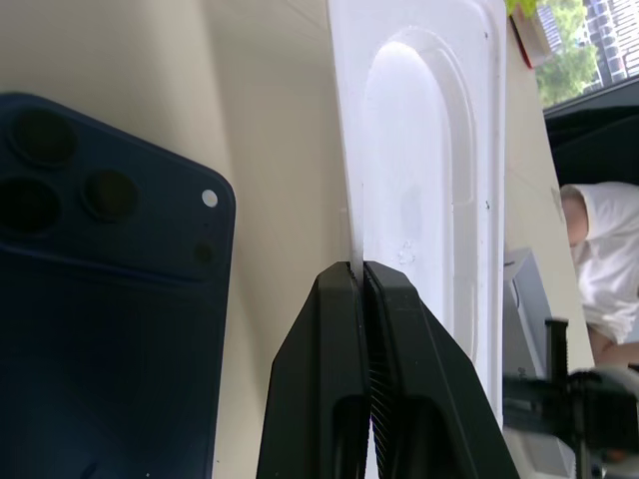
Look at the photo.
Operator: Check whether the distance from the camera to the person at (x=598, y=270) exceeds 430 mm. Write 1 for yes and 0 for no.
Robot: 1
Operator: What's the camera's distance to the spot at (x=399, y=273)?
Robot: 8.4 cm
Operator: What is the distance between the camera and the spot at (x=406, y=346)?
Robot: 6.5 cm
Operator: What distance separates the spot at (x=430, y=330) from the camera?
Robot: 6.9 cm
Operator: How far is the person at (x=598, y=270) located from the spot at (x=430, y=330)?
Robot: 105.3 cm
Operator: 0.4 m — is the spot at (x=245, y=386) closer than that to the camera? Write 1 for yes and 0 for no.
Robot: 1
